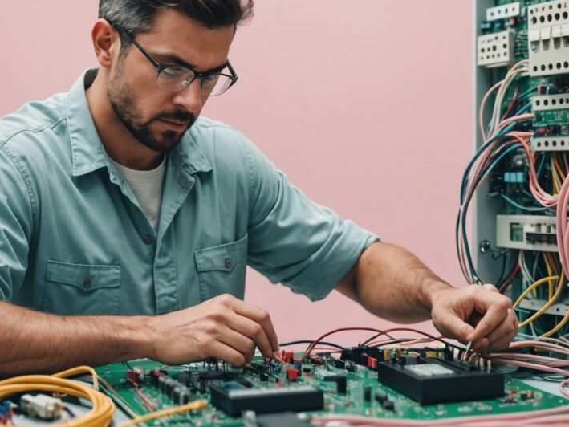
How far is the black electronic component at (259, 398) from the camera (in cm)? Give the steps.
Opposite edges: (210, 400), (324, 400)
Physical size ≈ 15.6 cm
Size in the image = 324 − 210 = 114 px
Focal length ≈ 760 px
Distance from the camera = focal length × physical size / size in the image = 760 × 15.6 / 114 = 104.0 cm
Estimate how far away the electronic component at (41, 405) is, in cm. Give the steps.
Opposite edges: (19, 401), (62, 412)
Physical size ≈ 6.0 cm
Size in the image = √((62 − 19)² + (412 − 401)²) = 44 px
Distance from the camera = focal length × physical size / size in the image = 760 × 6.0 / 44 = 103.6 cm
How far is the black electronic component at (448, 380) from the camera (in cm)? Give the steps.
Opposite edges: (379, 382), (504, 378)
Physical size ≈ 18.5 cm
Size in the image = √((504 − 379)² + (382 − 378)²) = 125 px
Distance from the camera = focal length × physical size / size in the image = 760 × 18.5 / 125 = 112.5 cm
